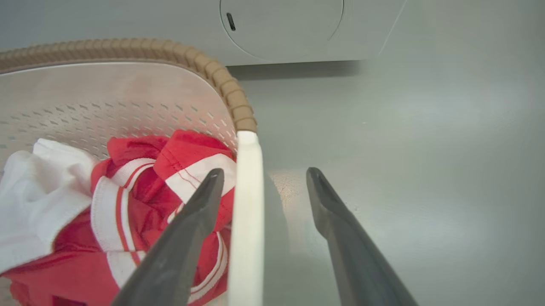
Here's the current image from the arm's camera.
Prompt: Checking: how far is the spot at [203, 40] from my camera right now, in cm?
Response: I'd estimate 20.9 centimeters.

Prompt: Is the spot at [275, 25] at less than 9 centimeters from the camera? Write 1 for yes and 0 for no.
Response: 0

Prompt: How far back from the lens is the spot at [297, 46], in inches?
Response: 8.6 inches from the camera.

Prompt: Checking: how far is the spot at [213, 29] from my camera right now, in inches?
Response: It's roughly 7.9 inches from the lens.

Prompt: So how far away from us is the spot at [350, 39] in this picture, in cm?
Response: About 21.0 centimeters from the camera.

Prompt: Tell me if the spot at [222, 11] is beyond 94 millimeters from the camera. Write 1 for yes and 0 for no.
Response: 1

